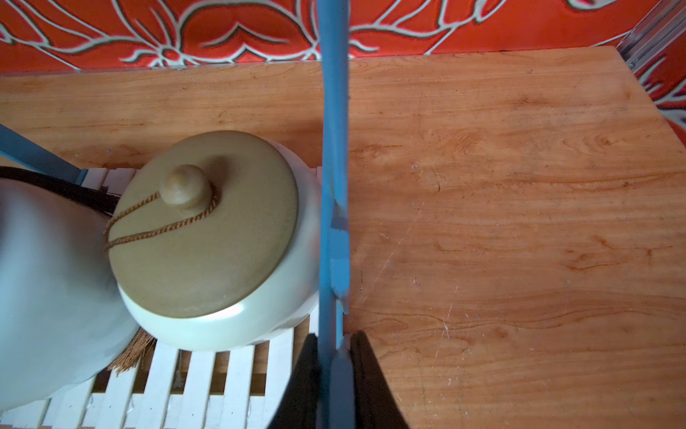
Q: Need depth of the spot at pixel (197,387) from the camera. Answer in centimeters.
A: 19 cm.
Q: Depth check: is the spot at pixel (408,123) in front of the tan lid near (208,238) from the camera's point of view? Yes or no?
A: no
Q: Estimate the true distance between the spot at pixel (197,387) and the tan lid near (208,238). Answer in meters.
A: My estimate is 0.15 m.
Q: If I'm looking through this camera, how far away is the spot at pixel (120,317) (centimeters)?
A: Depth: 17 cm.
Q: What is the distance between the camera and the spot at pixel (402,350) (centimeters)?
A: Its depth is about 21 cm.
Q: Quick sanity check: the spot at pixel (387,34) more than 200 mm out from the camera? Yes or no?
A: yes
